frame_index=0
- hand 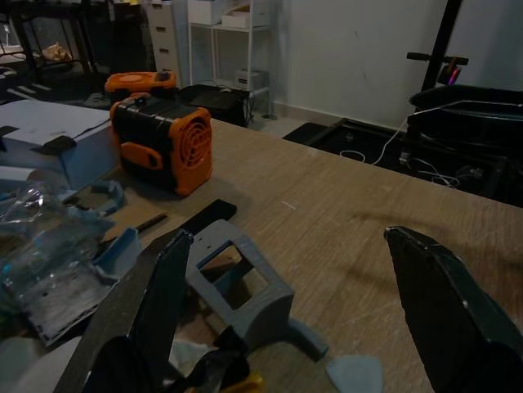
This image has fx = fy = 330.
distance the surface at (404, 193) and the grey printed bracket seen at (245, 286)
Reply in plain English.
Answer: The distance of the surface at (404, 193) from the grey printed bracket seen at (245, 286) is about 21.4 cm.
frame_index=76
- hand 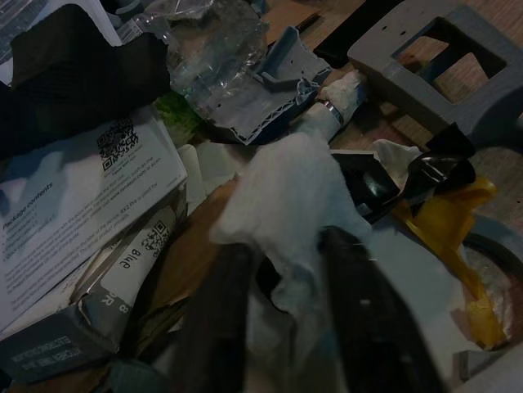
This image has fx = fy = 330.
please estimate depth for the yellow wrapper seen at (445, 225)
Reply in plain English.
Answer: From the look of it, the yellow wrapper seen at (445, 225) is 14.4 cm from the camera.
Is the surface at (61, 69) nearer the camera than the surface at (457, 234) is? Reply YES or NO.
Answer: YES
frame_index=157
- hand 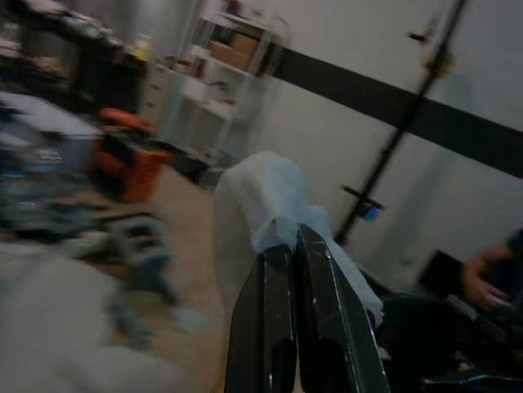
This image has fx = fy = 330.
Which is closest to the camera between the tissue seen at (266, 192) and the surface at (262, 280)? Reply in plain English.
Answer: Between the tissue seen at (266, 192) and the surface at (262, 280), the lens is nearest to the surface at (262, 280).
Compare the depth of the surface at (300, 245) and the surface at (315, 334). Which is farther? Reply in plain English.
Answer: Given the surface at (300, 245) and the surface at (315, 334), the farther one from the lens is the surface at (300, 245).
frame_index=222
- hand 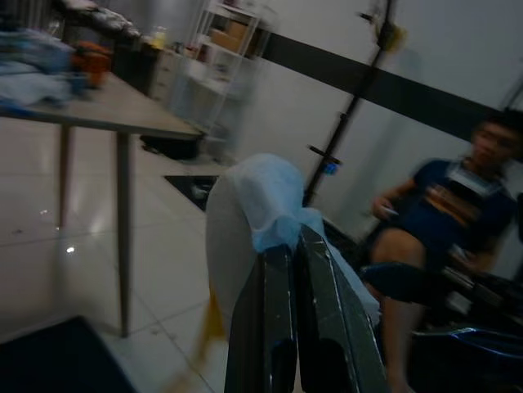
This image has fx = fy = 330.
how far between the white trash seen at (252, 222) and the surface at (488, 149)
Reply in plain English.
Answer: The white trash seen at (252, 222) and the surface at (488, 149) sit about 133.8 cm from each other.
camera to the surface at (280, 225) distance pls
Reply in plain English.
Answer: Along the camera's viewing axis, the surface at (280, 225) is 9.1 cm out.
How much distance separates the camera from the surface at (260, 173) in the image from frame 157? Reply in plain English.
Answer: Seen from the camera, the surface at (260, 173) in the image from frame 157 lies at a depth of 11.5 cm.
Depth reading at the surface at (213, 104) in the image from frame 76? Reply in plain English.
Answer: Seen from the camera, the surface at (213, 104) in the image from frame 76 lies at a depth of 19.4 cm.
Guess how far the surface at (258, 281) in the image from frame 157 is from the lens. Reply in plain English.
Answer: The scene depth at the surface at (258, 281) in the image from frame 157 is 7.6 cm.
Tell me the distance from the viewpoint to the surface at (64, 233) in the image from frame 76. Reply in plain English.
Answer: The distance between the lens and the surface at (64, 233) in the image from frame 76 is 13.0 cm.
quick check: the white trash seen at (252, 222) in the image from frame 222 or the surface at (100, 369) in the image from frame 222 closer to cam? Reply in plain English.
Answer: Comparing the white trash seen at (252, 222) in the image from frame 222 and the surface at (100, 369) in the image from frame 222, the smaller distance from the camera belongs to the white trash seen at (252, 222) in the image from frame 222.
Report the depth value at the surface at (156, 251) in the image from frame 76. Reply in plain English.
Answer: The depth of the surface at (156, 251) in the image from frame 76 is 13.1 cm.
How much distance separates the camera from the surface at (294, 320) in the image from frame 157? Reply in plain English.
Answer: From the look of it, the surface at (294, 320) in the image from frame 157 is 6.7 cm from the camera.
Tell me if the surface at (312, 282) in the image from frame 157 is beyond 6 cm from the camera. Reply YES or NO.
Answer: YES
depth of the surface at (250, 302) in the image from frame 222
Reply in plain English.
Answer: Seen from the camera, the surface at (250, 302) in the image from frame 222 lies at a depth of 7.2 cm.
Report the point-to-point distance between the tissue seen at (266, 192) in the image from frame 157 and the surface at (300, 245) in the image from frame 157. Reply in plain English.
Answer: As the crow flies, the tissue seen at (266, 192) in the image from frame 157 to the surface at (300, 245) in the image from frame 157 is 2.3 cm.
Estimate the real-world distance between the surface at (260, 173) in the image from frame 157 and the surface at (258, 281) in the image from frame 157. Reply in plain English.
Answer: Measured point to point, the surface at (260, 173) in the image from frame 157 and the surface at (258, 281) in the image from frame 157 are 4.8 cm apart.
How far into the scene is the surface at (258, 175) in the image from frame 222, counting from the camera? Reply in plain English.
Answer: The surface at (258, 175) in the image from frame 222 sits 11.0 cm from the camera.
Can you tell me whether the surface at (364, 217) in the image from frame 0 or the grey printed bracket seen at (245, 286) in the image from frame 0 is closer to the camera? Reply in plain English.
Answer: Of the two, the surface at (364, 217) in the image from frame 0 and the grey printed bracket seen at (245, 286) in the image from frame 0, the one nearest the camera is the grey printed bracket seen at (245, 286) in the image from frame 0.
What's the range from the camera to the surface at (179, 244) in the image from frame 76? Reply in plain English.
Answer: Seen from the camera, the surface at (179, 244) in the image from frame 76 lies at a depth of 14.4 cm.
